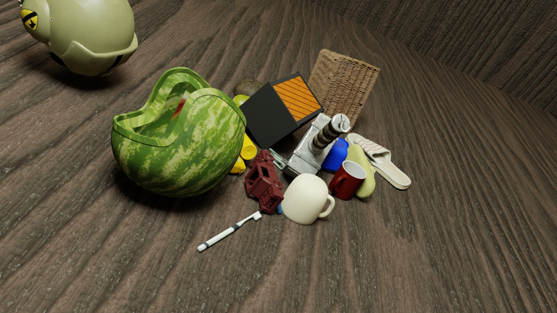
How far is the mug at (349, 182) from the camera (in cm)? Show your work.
Edge pixels: (358, 163), (336, 197)
Physical size: about 10.7 cm
Apparent size = sqrt((358 - 336)^2 + (197 - 163)^2) = 40 px
Focal length: about 400 px
Distance = focal length * physical size / apparent size = 400 * 10.7 / 40 = 107.0 cm
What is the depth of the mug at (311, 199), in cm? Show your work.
Edge pixels: (280, 203), (335, 203)
Physical size: about 12.9 cm
Apparent size = 335 - 280 = 55 px
Distance = focal length * physical size / apparent size = 400 * 12.9 / 55 = 93.8 cm
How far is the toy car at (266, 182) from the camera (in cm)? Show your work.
Edge pixels: (254, 157), (273, 212)
Physical size: about 13.8 cm
Apparent size = sqrt((273 - 254)^2 + (212 - 157)^2) = 58 px
Distance = focal length * physical size / apparent size = 400 * 13.8 / 58 = 95.2 cm
